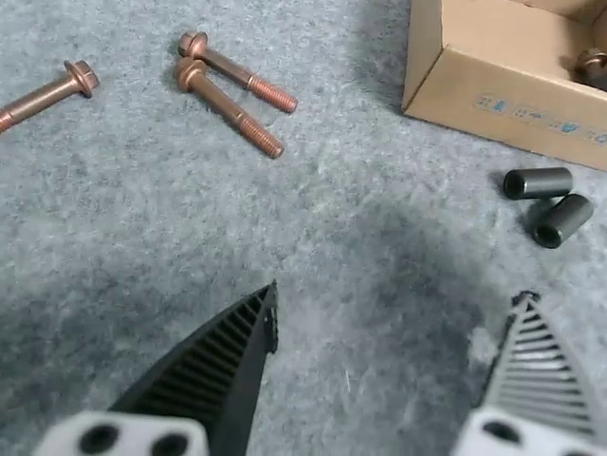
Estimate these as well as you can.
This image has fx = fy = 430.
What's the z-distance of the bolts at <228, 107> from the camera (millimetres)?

236 millimetres

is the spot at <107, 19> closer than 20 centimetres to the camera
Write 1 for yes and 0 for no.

0

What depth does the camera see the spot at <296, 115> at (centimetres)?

25 centimetres

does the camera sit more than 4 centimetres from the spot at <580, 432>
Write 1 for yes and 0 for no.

1

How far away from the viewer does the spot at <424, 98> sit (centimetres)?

25 centimetres

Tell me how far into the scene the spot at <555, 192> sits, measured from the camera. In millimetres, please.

248 millimetres

